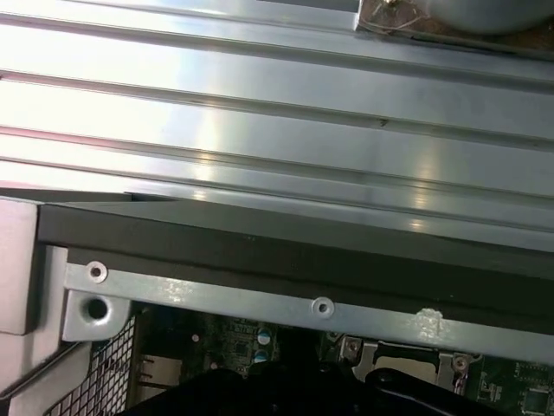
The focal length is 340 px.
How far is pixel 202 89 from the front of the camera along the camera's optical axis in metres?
0.238

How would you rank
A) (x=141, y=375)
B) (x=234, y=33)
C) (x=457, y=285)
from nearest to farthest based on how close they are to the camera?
1. (x=457, y=285)
2. (x=141, y=375)
3. (x=234, y=33)

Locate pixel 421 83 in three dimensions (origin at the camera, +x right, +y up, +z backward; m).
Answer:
(0.104, 0.092, -0.243)

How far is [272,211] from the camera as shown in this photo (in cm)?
25.2

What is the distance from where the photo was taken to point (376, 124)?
247 millimetres

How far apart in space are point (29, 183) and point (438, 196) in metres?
0.295

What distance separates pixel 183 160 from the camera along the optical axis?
0.244 metres

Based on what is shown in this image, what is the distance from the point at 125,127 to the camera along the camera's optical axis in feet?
0.784

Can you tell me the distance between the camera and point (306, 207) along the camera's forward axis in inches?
9.95

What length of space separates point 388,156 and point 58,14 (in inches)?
10.00

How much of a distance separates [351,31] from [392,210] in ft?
0.429

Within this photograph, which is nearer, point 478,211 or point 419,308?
point 419,308

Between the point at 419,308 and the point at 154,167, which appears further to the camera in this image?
the point at 154,167

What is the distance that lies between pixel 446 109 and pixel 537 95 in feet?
0.211

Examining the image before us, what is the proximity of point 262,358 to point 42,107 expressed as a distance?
0.230m

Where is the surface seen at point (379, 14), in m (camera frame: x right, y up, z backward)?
(0.071, 0.136, -0.233)

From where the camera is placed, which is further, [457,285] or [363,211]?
[363,211]

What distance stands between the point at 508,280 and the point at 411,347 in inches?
6.66

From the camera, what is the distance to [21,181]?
0.794ft

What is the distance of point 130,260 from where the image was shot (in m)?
0.075

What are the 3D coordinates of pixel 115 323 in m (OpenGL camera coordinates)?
(-0.036, -0.025, -0.077)

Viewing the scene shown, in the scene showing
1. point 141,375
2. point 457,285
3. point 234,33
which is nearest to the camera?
point 457,285

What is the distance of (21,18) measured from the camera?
23.9cm
